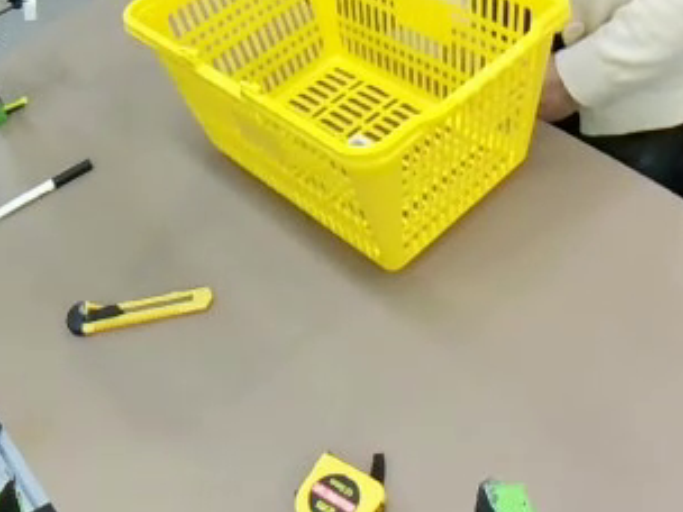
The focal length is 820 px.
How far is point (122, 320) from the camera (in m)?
0.75
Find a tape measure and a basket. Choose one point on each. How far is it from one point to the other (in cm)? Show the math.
Tape measure: pixel (338, 499), depth ≈ 57.4 cm
Basket: pixel (362, 61), depth ≈ 89.4 cm
Gap in the image plane ≈ 39.9 cm
Depth gap = 89.4 − 57.4 = 32.0 cm
Distance = √(gap in the image plane² + depth gap²) = √(39.9² + 32.0²) = 51.1 cm
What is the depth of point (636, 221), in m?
0.68
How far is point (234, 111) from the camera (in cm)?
71.2
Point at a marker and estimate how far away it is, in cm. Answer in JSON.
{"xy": [64, 178], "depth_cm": 91.4}
